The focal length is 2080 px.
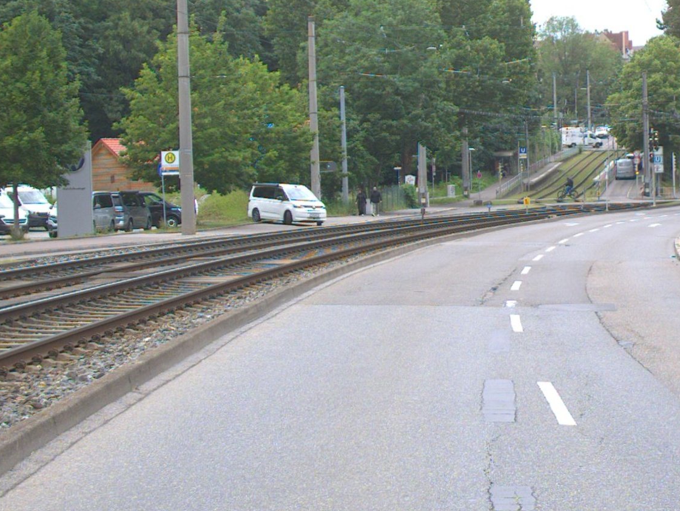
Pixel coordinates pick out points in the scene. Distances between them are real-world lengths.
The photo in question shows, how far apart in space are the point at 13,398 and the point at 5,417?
75.9 inches

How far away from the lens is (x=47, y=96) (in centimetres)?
7233

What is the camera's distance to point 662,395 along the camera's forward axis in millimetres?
15793

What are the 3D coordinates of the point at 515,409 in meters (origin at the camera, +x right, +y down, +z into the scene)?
(1.22, 1.06, 14.41)

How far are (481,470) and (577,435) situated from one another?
1712mm

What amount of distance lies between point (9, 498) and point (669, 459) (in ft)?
12.5

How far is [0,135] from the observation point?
7301cm

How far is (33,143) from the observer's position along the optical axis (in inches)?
2835

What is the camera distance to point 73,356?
1899 cm

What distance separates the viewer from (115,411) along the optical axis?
45.8ft

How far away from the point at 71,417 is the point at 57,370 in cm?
531

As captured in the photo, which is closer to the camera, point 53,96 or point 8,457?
point 8,457

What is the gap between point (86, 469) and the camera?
36.5ft

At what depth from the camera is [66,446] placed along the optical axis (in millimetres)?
12129

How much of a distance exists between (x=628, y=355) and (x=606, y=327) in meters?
4.20

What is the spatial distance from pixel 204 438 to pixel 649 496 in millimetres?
3219

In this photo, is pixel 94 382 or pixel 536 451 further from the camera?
pixel 94 382

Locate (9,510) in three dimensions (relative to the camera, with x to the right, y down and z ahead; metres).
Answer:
(-1.54, 1.18, 9.78)

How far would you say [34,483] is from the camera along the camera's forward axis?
10713mm

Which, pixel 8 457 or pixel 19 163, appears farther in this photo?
pixel 19 163

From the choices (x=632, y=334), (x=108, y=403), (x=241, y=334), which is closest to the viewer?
(x=108, y=403)

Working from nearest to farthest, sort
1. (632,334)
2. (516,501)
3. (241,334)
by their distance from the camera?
(516,501), (241,334), (632,334)

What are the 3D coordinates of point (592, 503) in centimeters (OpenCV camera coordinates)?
(123, 120, 1009)
